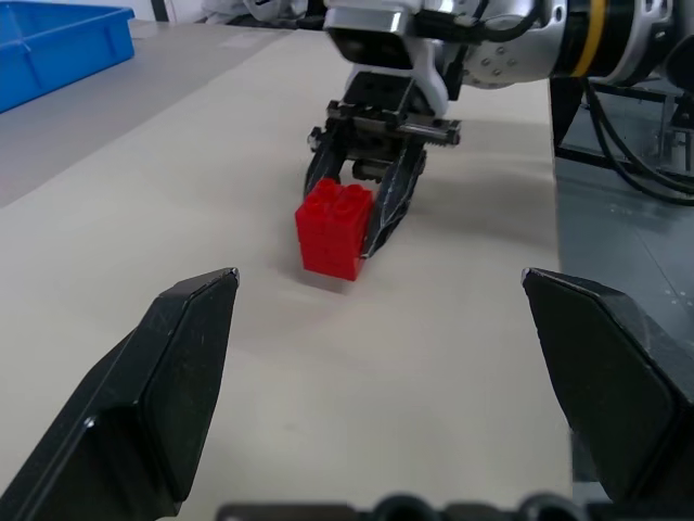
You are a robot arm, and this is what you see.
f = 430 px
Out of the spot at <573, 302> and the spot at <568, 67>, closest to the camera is the spot at <573, 302>.
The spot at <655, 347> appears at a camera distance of seven centimetres.
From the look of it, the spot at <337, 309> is twenty-three centimetres from the camera.
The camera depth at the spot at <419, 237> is twenty-seven centimetres.
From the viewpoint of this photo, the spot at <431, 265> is twenty-five centimetres away.
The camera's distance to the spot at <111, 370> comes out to six centimetres.
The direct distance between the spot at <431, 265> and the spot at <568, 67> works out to sixteen centimetres.
